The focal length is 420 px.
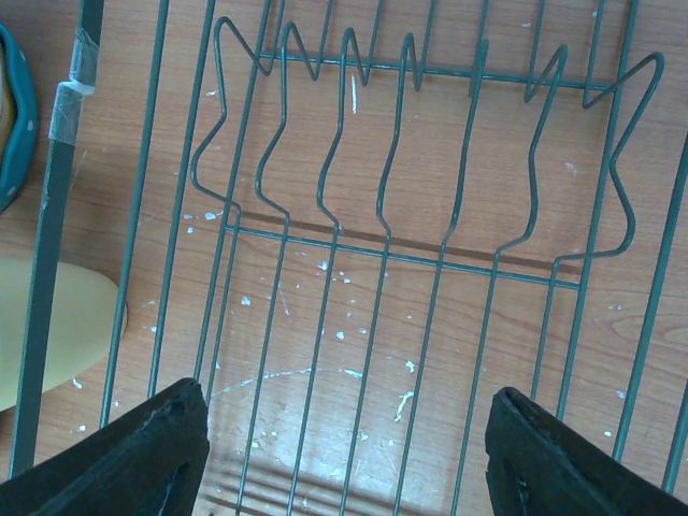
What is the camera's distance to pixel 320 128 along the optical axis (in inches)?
10.21

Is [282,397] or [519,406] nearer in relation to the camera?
[519,406]

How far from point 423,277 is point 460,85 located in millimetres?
115

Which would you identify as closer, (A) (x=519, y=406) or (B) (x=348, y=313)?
(A) (x=519, y=406)

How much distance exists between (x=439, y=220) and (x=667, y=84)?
0.141 meters

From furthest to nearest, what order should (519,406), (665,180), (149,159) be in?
(149,159)
(665,180)
(519,406)

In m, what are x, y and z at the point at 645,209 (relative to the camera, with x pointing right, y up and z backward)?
(0.166, 0.026, -0.228)

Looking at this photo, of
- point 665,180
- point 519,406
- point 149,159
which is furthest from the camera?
point 149,159

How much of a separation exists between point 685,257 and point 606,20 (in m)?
0.137

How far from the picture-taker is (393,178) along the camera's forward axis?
252mm

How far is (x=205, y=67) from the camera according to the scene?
0.893 feet

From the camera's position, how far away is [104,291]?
0.872 ft

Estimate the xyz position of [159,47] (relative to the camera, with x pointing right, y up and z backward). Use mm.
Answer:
(-80, 91, -181)

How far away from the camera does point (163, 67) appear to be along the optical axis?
27.8 centimetres

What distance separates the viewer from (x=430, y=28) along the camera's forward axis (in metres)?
0.247

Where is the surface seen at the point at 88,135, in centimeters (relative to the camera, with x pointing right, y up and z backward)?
(-17.6, 8.3, -28.8)

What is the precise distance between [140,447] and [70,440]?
29.3 centimetres

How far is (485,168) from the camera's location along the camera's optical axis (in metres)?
0.243

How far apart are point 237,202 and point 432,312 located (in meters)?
0.139

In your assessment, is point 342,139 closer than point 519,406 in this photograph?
No

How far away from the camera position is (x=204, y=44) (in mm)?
207

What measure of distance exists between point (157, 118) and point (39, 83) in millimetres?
98

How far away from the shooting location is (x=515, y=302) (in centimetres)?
24.0
